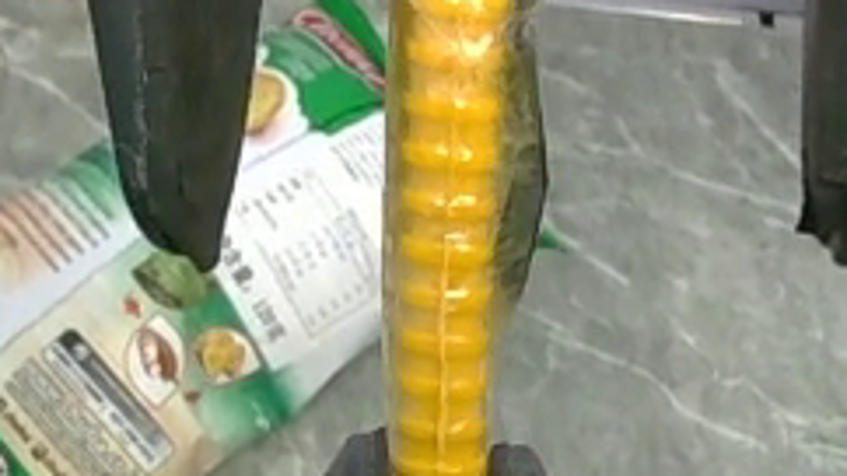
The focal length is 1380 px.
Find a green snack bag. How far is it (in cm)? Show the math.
Position in the image: (82, 372)
Endpoints: (82, 155), (250, 438)
Size in pixels = √((250 - 82)² + (438 - 155)²) = 329 px
Actual size ≈ 13.2 cm
Depth = focal length · actual size / size in pixels = 1380 · 13.2 / 329 = 55.4 cm
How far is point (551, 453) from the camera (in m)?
0.594
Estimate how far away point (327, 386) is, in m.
0.599
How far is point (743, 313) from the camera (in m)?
0.651
